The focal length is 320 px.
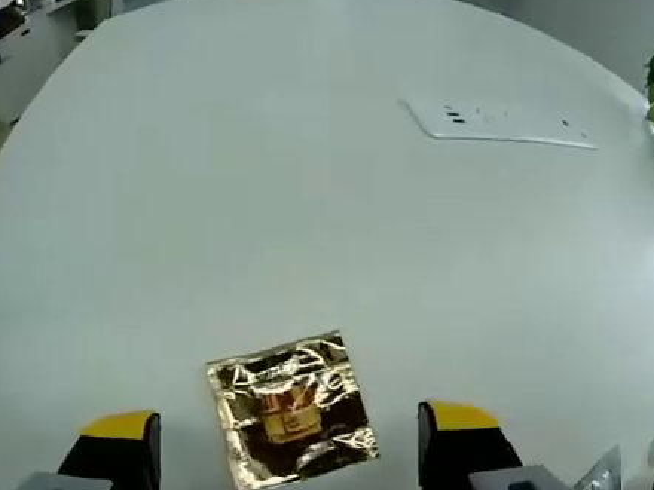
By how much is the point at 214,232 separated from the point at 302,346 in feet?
0.263

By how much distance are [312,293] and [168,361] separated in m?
0.079

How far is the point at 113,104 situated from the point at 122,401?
276 millimetres

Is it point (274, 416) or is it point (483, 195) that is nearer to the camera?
point (274, 416)

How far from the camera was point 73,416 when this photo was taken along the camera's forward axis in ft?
0.342

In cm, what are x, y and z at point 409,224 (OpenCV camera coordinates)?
(4.8, -1.2, 18.0)

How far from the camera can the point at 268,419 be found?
12.0cm

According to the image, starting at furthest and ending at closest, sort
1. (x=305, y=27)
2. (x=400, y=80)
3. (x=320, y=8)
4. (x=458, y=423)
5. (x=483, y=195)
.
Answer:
(x=320, y=8) → (x=305, y=27) → (x=400, y=80) → (x=483, y=195) → (x=458, y=423)

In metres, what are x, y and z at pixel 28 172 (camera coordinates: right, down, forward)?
(-0.274, -0.075, 0.189)

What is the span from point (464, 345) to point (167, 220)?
0.180 meters

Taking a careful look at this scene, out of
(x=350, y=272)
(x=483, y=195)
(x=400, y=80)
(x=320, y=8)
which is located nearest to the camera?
(x=350, y=272)

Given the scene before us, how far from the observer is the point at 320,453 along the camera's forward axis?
4.49 inches

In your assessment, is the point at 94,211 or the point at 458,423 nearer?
the point at 458,423

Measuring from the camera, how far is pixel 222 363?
13.1 centimetres

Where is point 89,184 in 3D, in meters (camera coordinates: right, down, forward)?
(-0.173, -0.048, 0.182)

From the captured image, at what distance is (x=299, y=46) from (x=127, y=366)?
0.342 meters

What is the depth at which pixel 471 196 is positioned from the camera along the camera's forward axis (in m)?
0.198

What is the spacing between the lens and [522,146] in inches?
9.56

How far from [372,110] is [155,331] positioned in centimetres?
22.1

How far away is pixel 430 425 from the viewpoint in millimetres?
84

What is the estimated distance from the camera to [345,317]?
5.85 inches

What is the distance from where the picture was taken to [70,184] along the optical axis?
7.14 inches

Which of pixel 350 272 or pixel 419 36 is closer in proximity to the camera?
pixel 350 272
